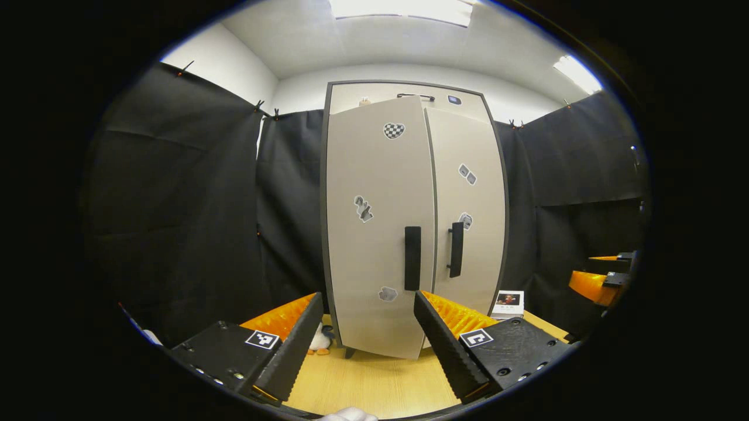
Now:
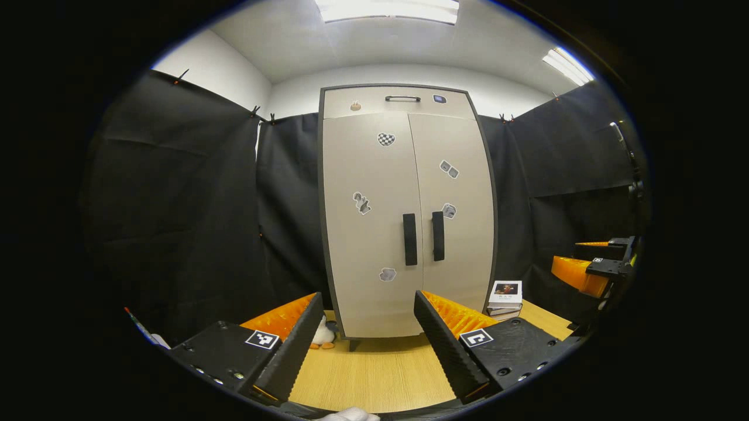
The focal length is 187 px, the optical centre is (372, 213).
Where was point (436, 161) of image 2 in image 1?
[452, 164]
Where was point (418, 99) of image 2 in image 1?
[431, 99]
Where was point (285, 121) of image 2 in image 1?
[289, 117]
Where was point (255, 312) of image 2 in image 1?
[253, 313]
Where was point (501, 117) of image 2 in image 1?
[510, 122]
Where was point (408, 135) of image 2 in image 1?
[420, 136]
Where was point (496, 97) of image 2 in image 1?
[507, 103]
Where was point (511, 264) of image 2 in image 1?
[514, 274]
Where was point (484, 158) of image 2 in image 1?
[498, 165]
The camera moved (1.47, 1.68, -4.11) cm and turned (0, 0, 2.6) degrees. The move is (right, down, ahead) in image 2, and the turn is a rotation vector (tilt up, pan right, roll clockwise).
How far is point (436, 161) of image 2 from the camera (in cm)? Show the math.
In image 1: (452, 164)
Lens distortion: too large to triangulate
Estimated depth ≈ 47.0 cm
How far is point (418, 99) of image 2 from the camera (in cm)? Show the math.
In image 1: (431, 99)
Lens distortion: too large to triangulate
Estimated depth ≈ 49.1 cm
